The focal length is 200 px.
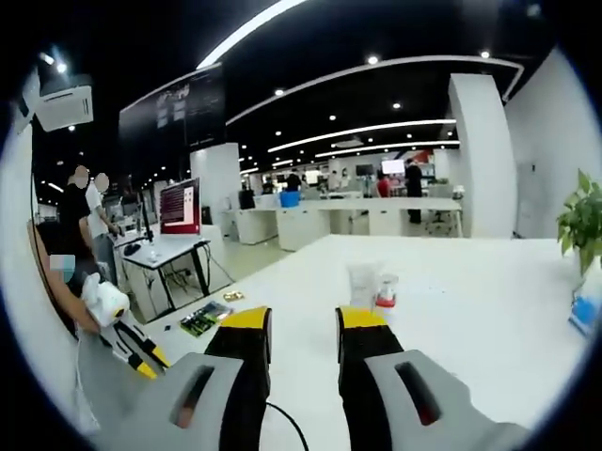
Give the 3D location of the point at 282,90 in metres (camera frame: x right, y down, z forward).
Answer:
(-0.316, -2.085, 2.663)

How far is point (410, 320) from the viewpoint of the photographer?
1.305 feet

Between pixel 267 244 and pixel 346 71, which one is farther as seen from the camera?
pixel 267 244

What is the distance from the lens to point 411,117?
393.2 cm

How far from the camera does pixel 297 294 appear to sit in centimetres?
62.2

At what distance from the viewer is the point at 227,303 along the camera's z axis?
0.57m

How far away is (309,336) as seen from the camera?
414mm

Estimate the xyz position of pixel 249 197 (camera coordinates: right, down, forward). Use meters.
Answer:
(-1.050, -0.475, 3.851)

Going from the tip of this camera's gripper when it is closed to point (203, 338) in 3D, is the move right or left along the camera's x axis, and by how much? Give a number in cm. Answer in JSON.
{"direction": "left", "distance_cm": 26.4}

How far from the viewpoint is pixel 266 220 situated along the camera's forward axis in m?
4.05

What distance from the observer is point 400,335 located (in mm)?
357

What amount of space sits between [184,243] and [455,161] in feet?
19.71

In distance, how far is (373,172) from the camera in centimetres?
479.0

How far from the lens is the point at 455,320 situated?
13.24 inches

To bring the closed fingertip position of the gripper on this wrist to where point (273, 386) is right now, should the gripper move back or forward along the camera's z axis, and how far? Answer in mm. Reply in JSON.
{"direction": "forward", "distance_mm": 141}

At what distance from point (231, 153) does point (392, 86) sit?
396.6 centimetres

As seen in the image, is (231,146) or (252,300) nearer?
(252,300)

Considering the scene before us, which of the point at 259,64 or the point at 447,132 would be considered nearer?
the point at 259,64

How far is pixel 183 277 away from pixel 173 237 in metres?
1.59

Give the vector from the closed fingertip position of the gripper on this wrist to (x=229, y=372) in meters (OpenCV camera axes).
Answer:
(-0.037, -0.002, -0.076)

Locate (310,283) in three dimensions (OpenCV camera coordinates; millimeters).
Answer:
(30, 222, 694)

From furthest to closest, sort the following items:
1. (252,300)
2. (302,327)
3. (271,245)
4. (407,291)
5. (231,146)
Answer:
1. (231,146)
2. (271,245)
3. (252,300)
4. (407,291)
5. (302,327)

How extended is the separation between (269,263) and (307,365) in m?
2.67

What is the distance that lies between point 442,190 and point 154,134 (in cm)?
419.6

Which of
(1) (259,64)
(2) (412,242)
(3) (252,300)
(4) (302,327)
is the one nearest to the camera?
(4) (302,327)

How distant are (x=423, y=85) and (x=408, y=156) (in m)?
2.58

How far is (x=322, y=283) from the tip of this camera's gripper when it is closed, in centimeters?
58.7
